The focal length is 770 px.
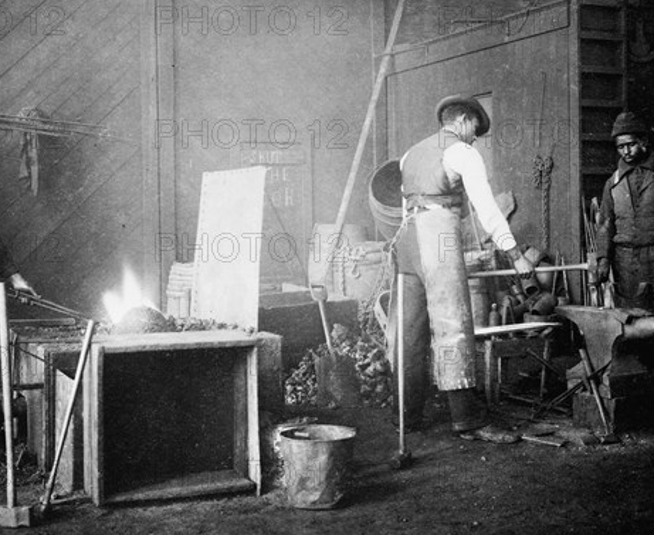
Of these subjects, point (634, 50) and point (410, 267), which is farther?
point (634, 50)

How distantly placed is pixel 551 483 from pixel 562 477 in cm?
15

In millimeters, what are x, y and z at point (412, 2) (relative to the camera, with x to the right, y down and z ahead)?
(1252, -3902, 11310)

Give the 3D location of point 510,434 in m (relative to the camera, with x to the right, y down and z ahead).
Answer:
(1.32, 1.21, 5.71)

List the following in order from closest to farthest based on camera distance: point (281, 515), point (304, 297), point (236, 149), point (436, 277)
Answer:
point (281, 515) < point (436, 277) < point (304, 297) < point (236, 149)

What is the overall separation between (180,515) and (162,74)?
688cm

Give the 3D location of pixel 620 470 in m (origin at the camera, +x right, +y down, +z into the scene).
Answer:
(1.87, 1.29, 5.09)

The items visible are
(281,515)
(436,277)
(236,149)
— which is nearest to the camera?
(281,515)

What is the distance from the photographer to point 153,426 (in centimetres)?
489

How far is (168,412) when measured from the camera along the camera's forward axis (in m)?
4.91

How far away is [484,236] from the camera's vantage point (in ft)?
30.7

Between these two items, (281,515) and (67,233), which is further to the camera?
(67,233)

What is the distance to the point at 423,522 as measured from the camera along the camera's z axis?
4.17 m

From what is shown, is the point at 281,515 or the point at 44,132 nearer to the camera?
the point at 281,515

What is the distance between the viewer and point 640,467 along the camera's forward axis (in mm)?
5151

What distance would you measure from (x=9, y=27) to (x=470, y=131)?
6129 mm

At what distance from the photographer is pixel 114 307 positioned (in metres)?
5.40

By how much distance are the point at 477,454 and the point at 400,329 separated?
107cm

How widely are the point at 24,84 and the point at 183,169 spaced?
7.19 ft

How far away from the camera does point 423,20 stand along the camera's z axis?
1138 centimetres

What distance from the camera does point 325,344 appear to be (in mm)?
8060

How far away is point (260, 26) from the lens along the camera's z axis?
10.4 m

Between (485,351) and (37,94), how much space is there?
20.3ft
